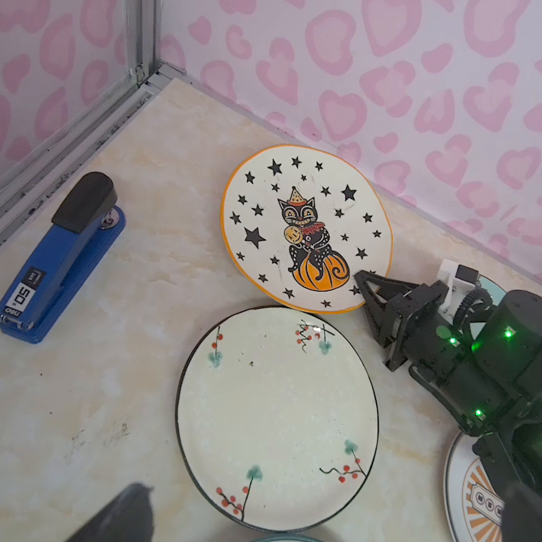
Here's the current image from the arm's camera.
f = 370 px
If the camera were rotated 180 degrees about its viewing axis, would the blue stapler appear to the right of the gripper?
yes
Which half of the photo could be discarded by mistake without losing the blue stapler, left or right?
right
